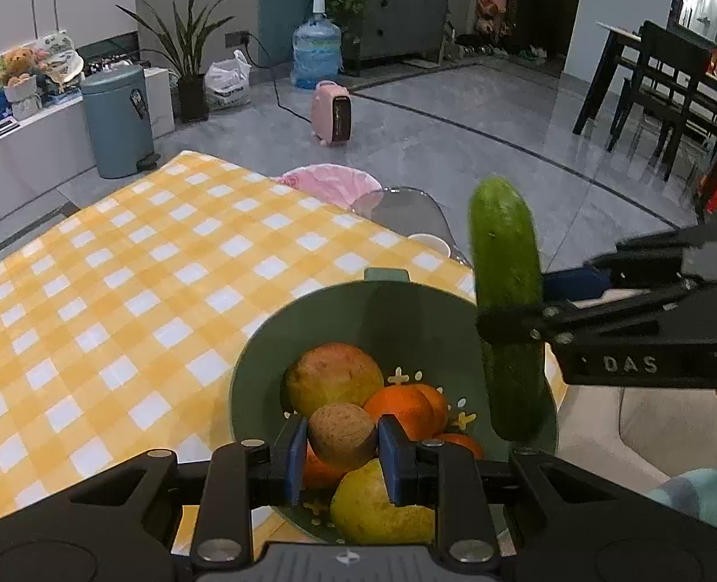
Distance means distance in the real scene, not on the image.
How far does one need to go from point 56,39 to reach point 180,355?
178.9 cm

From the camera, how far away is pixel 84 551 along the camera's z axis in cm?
4.7

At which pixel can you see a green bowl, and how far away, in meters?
(254, 354), 0.258 meters

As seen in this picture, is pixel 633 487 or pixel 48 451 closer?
pixel 48 451

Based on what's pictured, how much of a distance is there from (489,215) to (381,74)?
112.14 inches

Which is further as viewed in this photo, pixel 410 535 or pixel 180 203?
pixel 180 203

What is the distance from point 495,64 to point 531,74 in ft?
1.20

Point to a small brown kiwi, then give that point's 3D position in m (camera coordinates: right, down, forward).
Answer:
(343, 437), at (-0.005, 0.050, 0.140)

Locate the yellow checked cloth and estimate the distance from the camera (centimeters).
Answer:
(87, 297), 38.5 centimeters

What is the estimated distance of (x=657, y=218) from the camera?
62.01 inches

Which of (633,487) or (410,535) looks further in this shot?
(633,487)

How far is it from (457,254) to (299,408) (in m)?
0.63

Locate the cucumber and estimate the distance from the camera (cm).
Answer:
[510, 291], 20.5 cm

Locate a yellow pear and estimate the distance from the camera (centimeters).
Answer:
[374, 509], 20.8 centimeters

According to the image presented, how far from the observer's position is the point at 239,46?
209.4cm

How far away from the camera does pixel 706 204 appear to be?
1.72 meters

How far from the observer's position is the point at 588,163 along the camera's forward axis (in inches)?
75.47

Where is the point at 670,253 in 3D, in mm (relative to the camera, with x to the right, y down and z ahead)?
(154, -22, 172)

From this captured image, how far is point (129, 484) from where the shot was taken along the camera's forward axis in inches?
3.05

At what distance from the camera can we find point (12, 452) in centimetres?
24.8

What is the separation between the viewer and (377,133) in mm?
1813

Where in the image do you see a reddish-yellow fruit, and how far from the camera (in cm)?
(331,377), 27.0 cm

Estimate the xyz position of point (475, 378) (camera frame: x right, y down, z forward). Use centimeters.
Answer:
(8.9, 6.5, 31.3)
